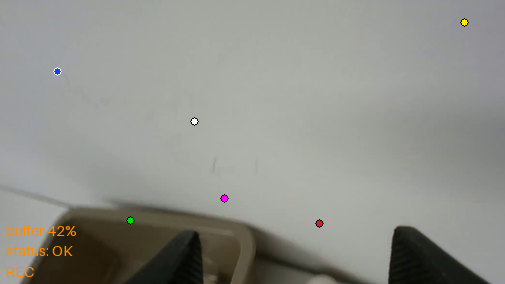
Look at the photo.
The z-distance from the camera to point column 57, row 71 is 30 cm.
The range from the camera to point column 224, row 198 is 39 cm.
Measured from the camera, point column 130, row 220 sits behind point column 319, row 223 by 15 cm.
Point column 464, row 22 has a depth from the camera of 13 cm.
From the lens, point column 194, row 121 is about 28 cm away.
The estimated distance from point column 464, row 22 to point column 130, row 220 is 44 cm.
